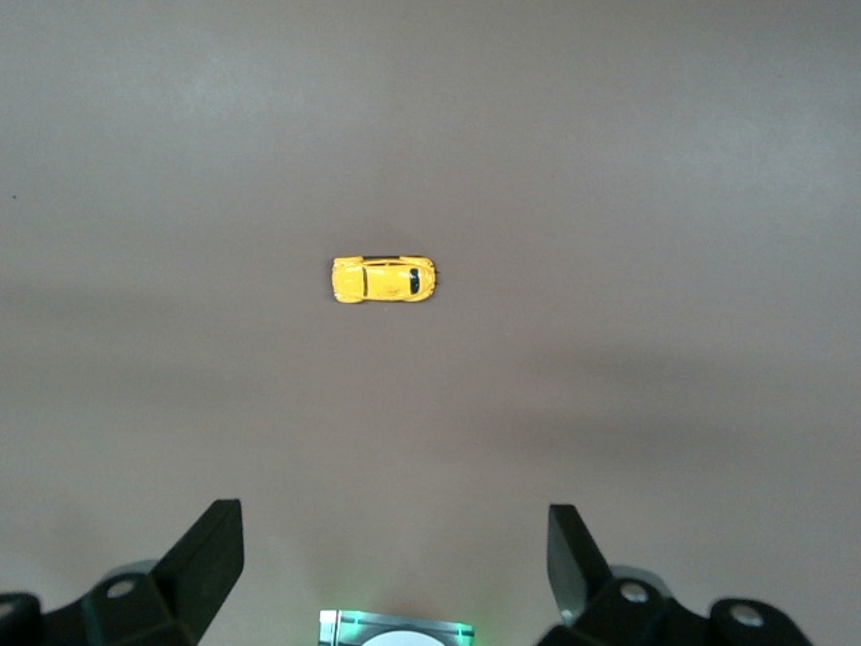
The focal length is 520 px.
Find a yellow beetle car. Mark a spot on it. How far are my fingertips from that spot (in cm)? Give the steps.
Where the fingertips would meet: at (399, 514), depth ≈ 16.4 cm
Yellow beetle car: at (405, 279), depth ≈ 51.9 cm
Forward = object depth - fingertip depth = 51.9 - 16.4 = 35.5 cm
Right of the fingertips ≈ -1.7 cm
Down from the fingertips ≈ -10.5 cm
Total distance = sqrt(forward^2 + right^2 + down^2) = sqrt(35.5^2 + (-1.7)^2 + (-10.5)^2) = 37.1 cm
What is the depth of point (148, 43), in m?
0.504
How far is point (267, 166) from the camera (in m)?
0.529
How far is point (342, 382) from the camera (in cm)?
58.3
